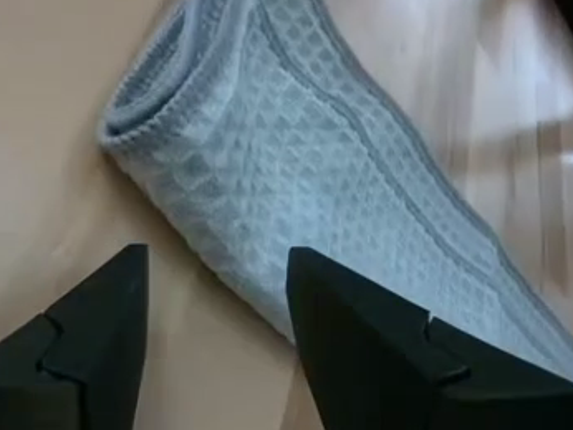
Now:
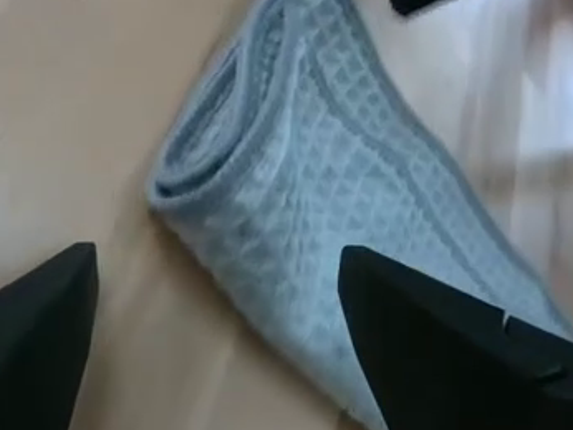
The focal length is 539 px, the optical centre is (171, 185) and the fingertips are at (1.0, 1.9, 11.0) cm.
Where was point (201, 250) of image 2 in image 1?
[152, 188]
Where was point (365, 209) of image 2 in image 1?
[318, 159]
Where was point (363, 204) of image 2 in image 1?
[316, 154]
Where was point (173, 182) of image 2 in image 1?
[122, 121]
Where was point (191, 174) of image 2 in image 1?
[139, 112]
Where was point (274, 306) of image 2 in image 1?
[227, 244]
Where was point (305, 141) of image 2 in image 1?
[256, 91]
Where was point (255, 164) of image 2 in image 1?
[202, 101]
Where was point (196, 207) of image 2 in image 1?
[144, 142]
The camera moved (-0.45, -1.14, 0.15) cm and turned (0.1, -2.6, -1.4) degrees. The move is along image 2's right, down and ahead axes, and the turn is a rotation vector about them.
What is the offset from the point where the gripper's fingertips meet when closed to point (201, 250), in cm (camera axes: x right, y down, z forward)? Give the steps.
Match in image 1: (152, 188)
Lens distortion: small
Corrected for the turn = (152, 188) rotated by (-0.1, 2.6, 1.4) degrees = (176, 189)
Shift in y = 189 - 250 = -61 px
Pixels from centre = 189 - 185 = 4 px
Depth = (focal length * move down - pixels from centre * move ahead) / shift = (539 * (-1.14) - 4 * 0.15) / (-61) = (-614.46 - 0.6) / (-61) = -615.06 / (-61) = 10.1 cm
Right of the camera = (x - centre x) * depth / focal length = (201 - 171) * 10.1 / 539 = 0.6 cm
Down from the camera = (y - centre y) * depth / focal length = (250 - 185) * 10.1 / 539 = 1.2 cm
From the fingertips = (right, down, depth) - fingertips = (0.6, 1.2, 10.1) - (1.0, 1.9, 11.0) = (-0.4, -0.7, -0.9) cm
Is that point where the fingertips would close? yes
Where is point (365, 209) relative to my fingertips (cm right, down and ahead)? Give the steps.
Match in image 1: (318, 159)
Lens distortion: small
Corrected for the turn = (318, 159) rotated by (-0.1, 2.6, 1.4) degrees = (345, 164)
Shift in y = 164 - 209 = -45 px
Pixels from centre = 164 - 185 = -21 px
Depth = (focal length * move down - pixels from centre * move ahead) / shift = (539 * (-1.14) - (-21) * 0.15) / (-45) = (-614.46 - (-3.15)) / (-45) = -611.31 / (-45) = 13.6 cm
Right of the camera = (x - centre x) * depth / focal length = (365 - 171) * 13.6 / 539 = 4.9 cm
Down from the camera = (y - centre y) * depth / focal length = (209 - 185) * 13.6 / 539 = 0.6 cm
From the fingertips = (right, down, depth) - fingertips = (4.9, 0.6, 13.6) - (1.0, 1.9, 11.0) = (3.9, -1.3, 2.6) cm
Is that point where the fingertips would close? no
